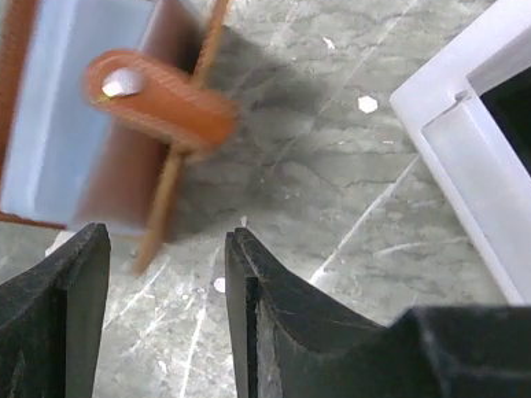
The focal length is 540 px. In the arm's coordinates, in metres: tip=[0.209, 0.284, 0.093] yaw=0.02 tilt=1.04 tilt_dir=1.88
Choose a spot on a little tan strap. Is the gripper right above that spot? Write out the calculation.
Little tan strap: at (194, 118)
Spot straight below the gripper: (266, 230)
Offset right in the picture ≈ -0.001 m
Offset up in the picture ≈ 0.035 m
Picture right, in the arm's axes = (cos(yaw), sin(yaw)) = (cos(0.02), sin(0.02)) = (1.000, 0.020)
Picture up, in the arm's axes = (-sin(yaw), cos(yaw)) = (-0.020, 1.000)
Move = offset right × picture right + offset up × picture up = -0.001 × (1.000, 0.020) + 0.035 × (-0.020, 1.000) = (-0.002, 0.035) m
New position = tip + move = (0.209, 0.284) + (-0.002, 0.035) = (0.207, 0.319) m
Distance to move = √((-0.002)² + 0.035²) = 0.035 m
Lined up (within 0.02 m)? 0.035 ≥ 0.02, so no
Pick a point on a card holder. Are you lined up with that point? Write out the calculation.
Card holder: at (81, 155)
Spot straight below the gripper: (266, 230)
Offset right in the picture ≈ -0.046 m
Offset up in the picture ≈ 0.027 m
Picture right, in the arm's axes = (cos(yaw), sin(yaw)) = (cos(0.02), sin(0.02)) = (1.000, 0.020)
Picture up, in the arm's axes = (-sin(yaw), cos(yaw)) = (-0.020, 1.000)
Move = offset right × picture right + offset up × picture up = -0.046 × (1.000, 0.020) + 0.027 × (-0.020, 1.000) = (-0.047, 0.026) m
New position = tip + move = (0.209, 0.284) + (-0.047, 0.026) = (0.162, 0.310) m
Distance to move = √((-0.047)² + 0.026²) = 0.054 m
Lined up (within 0.02 m)? 0.054 ≥ 0.02, so no
